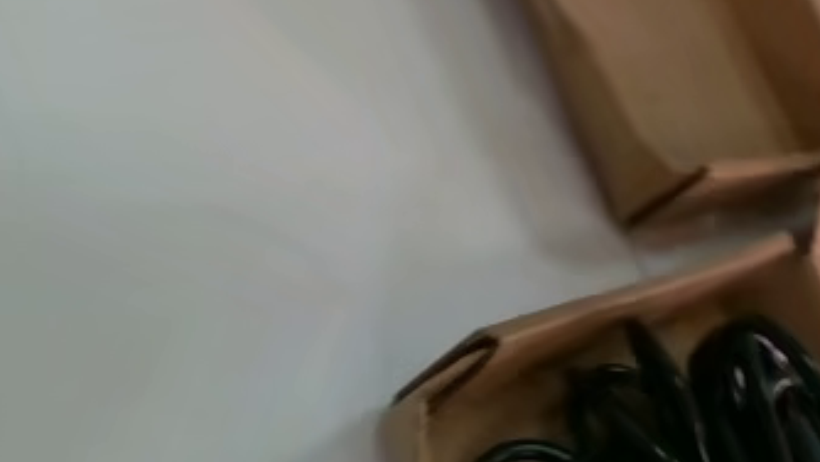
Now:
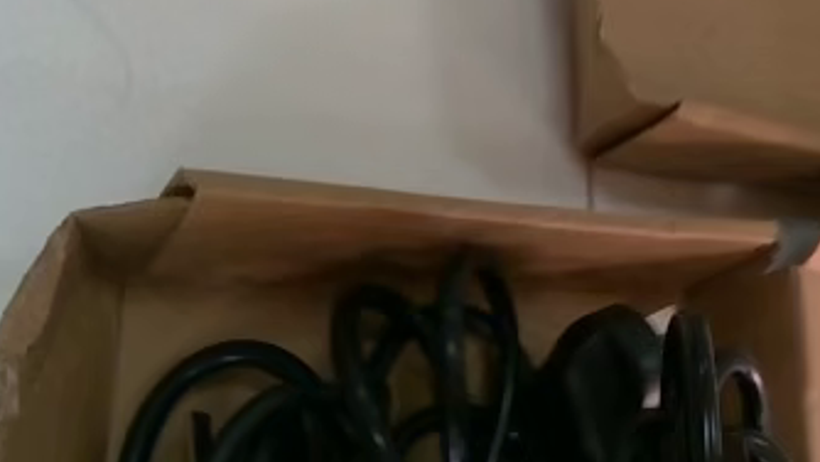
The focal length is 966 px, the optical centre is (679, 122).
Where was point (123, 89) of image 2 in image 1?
[329, 287]
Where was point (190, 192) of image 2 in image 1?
[492, 343]
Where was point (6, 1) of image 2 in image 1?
[223, 248]
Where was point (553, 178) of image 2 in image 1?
[611, 249]
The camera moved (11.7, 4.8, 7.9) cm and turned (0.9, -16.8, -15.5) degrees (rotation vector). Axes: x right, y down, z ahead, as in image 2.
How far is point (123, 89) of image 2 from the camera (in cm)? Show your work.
Same point in image 1: (329, 287)
Lens distortion: small
Corrected for the turn = (329, 287) rotated by (-0.9, 16.8, 15.5) degrees = (592, 235)
Parallax in x = 592 - 123 = 469 px
Pixels from centre = 592 - 679 = -87 px
Depth = (focal length · move right - pixels from centre · move ahead) / parallax = (966 · 11.7 - (-87) · 7.9) / 469 = (11302.2 - (-687.3)) / 469 = 11989.5 / 469 = 25.6 cm
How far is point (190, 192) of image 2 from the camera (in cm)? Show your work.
Same point in image 1: (492, 343)
Lens distortion: small
Corrected for the turn = (492, 343) rotated by (-0.9, 16.8, 15.5) degrees = (721, 335)
Parallax in x = 721 - 190 = 531 px
Pixels from centre = 721 - 679 = 42 px
Depth = (focal length · move right - pixels from centre · move ahead) / parallax = (966 · 11.7 - 42 · 7.9) / 531 = (11302.2 - 331.8) / 531 = 10970.4 / 531 = 20.7 cm
